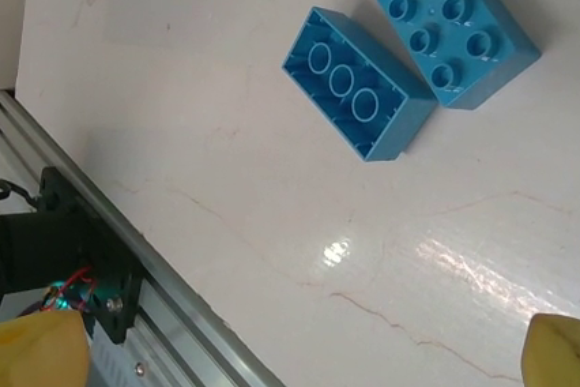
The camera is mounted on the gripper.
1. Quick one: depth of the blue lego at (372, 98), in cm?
21.1 cm
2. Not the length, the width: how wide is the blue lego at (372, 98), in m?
0.036 m
